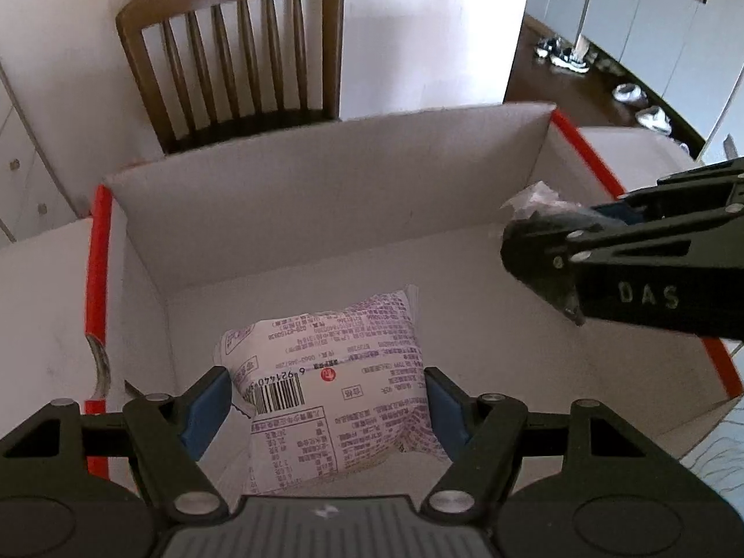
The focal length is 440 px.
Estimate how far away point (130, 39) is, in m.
0.711
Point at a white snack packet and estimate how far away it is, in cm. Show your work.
Location: (330, 388)
Edge pixels: (314, 313), (344, 471)
Apparent size = √((344 − 314)² + (471 − 313)²) = 161 px
Physical size ≈ 5.0 cm
Distance = focal length × physical size / apparent size = 440 × 5.0 / 161 = 13.7 cm
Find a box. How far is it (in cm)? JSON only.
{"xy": [208, 242], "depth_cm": 26.6}
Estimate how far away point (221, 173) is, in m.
0.228
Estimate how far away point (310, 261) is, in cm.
30.2
